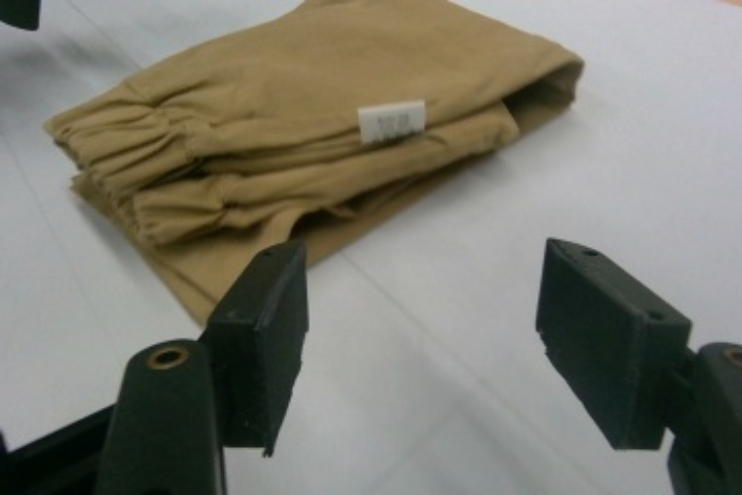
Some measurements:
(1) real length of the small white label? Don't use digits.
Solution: Three centimetres.
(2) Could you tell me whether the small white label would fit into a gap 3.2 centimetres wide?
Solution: Yes.
